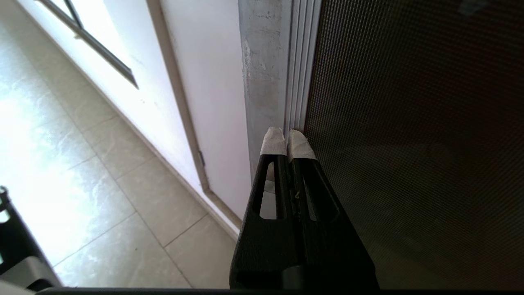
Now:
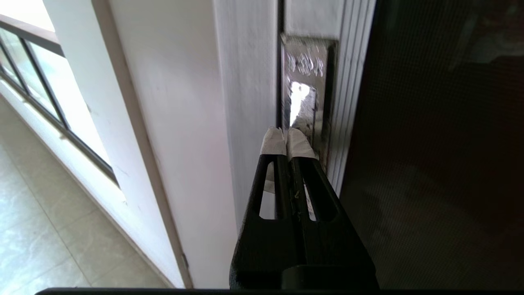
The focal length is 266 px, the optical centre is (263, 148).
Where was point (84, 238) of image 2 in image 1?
[107, 140]
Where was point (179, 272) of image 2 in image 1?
[195, 170]
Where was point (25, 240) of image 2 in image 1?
[53, 138]
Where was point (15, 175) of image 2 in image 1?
[37, 78]
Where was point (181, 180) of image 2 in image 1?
[198, 59]
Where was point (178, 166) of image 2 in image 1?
[195, 39]
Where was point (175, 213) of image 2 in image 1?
[192, 105]
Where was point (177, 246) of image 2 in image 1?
[193, 144]
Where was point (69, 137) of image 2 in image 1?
[83, 37]
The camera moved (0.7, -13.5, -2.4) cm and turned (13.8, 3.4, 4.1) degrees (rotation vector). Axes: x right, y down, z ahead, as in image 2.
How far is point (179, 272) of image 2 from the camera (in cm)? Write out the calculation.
In image 1: (195, 170)
Lens distortion: small
With the camera's turn undone = (195, 170) rotated by (-13.8, -3.4, -4.1) degrees = (178, 244)
Shift in y = 244 - 272 = -28 px
Pixels from centre = 244 - 148 = 96 px
Depth = (focal length × move down - pixels from centre × move ahead) / shift = (266 × (-13.5) - 96 × (-2.4)) / (-28) = (-3591 - (-230.4)) / (-28) = -3360.6 / (-28) = 120.0 cm
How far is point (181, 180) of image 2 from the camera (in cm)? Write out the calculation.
In image 1: (198, 59)
Lens distortion: small
With the camera's turn undone = (198, 59) rotated by (-13.8, -3.4, -4.1) degrees = (181, 130)
Shift in y = 130 - 180 = -50 px
Pixels from centre = 130 - 148 = -18 px
Depth = (focal length × move down - pixels from centre × move ahead) / shift = (266 × (-13.5) - (-18) × (-2.4)) / (-50) = (-3591 - 43.2) / (-50) = -3634.2 / (-50) = 72.7 cm
